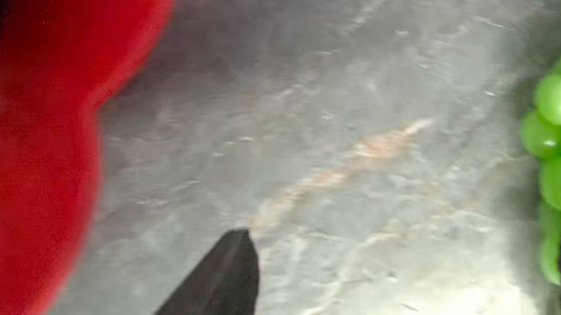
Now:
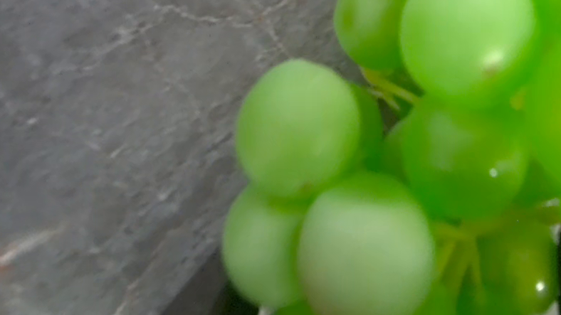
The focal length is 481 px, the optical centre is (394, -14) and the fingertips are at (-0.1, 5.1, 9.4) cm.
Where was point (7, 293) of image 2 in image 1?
[411, 147]
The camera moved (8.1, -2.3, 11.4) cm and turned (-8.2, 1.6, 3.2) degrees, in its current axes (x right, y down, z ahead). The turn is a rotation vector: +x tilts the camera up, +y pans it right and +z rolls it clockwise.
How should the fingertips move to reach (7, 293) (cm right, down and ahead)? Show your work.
Same point in image 1: (411, 147)
Lens distortion: small
Corrected for the turn = (411, 147) rotated by (8.2, -1.6, -3.2) degrees = (404, 73)
Shift in x = 404 − 7 = 397 px
Pixels from centre = 404 − 394 = 10 px
Depth = (focal length × move right − pixels from centre × move ahead) ÷ shift = (481 × 8.1 − 10 × 11.4) ÷ 397 = (3896.1 − 114) ÷ 397 = 3782.1 ÷ 397 = 9.5 cm
Right of the camera ≈ -7.7 cm
Down from the camera ≈ 5.7 cm
Offset = (right, down, depth) − fingertips = (-7.7, 5.7, 9.5) − (-0.1, 5.1, 9.4) = (-7.6, 0.6, 0.1) cm
Is that point where the fingertips would close? no
